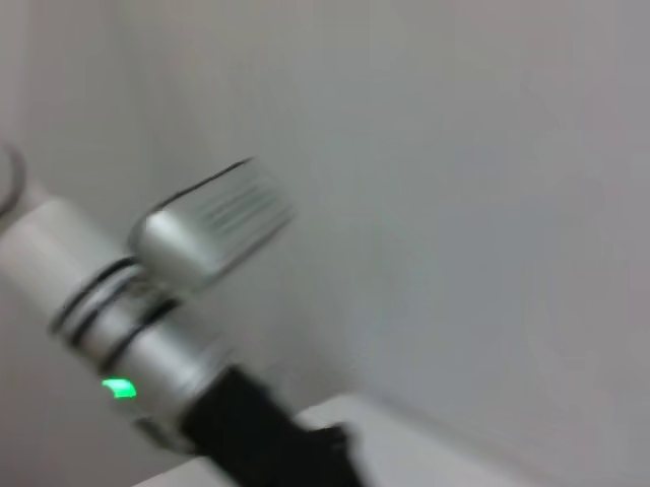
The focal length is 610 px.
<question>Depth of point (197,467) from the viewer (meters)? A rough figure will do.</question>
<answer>About 0.76 m.</answer>
